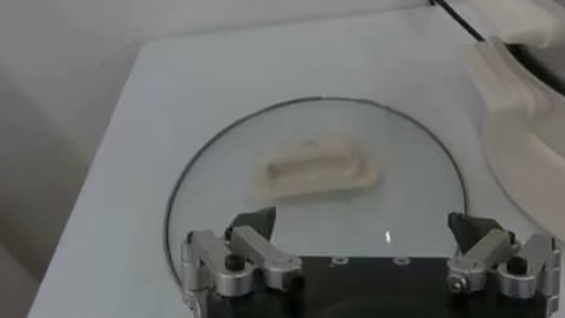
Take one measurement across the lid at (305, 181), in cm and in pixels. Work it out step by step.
True size ≈ 28.2 cm
Endpoints: (173, 189), (458, 172)
Size in the image = √((458 − 173)² + (189 − 172)²) = 286 px
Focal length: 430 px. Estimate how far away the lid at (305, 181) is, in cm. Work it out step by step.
Distance from the camera = focal length × true size ÷ size in the image = 430 × 28.2 ÷ 286 = 42.4 cm
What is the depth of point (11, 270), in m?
0.660
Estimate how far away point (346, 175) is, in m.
0.392
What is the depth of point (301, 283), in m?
0.152
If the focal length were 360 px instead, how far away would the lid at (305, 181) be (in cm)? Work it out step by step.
Distance from the camera = focal length × true size ÷ size in the image = 360 × 28.2 ÷ 286 = 35.5 cm
